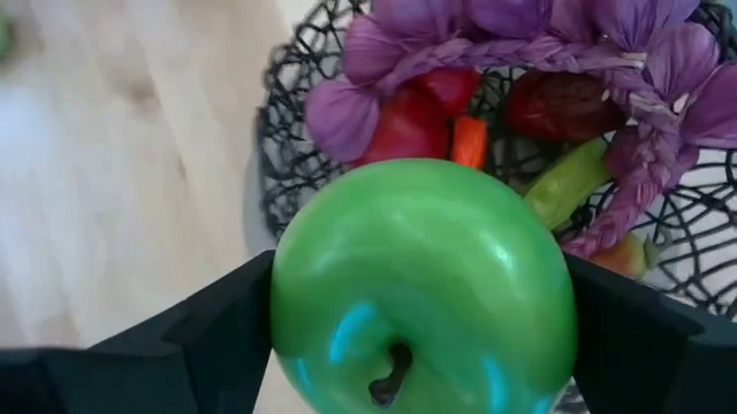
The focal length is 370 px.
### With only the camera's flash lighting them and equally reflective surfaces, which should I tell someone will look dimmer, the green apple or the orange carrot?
the orange carrot

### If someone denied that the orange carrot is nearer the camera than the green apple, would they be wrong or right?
right

